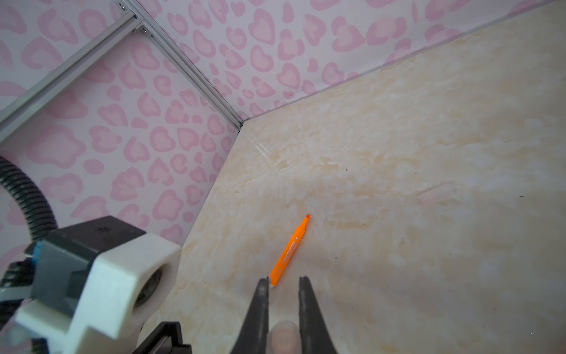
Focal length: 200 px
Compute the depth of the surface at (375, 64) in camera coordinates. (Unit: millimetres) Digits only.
462
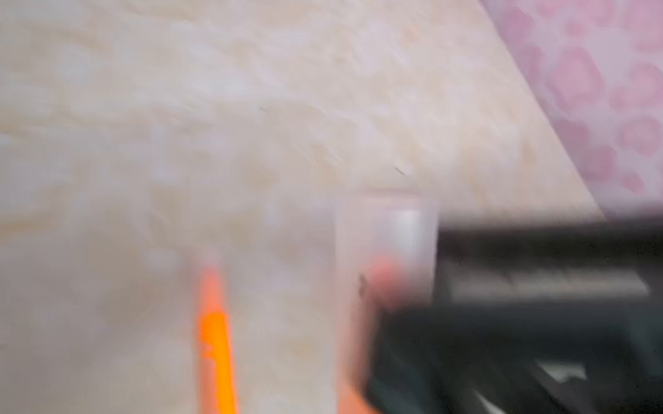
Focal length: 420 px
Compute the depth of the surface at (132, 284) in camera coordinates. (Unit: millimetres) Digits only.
231
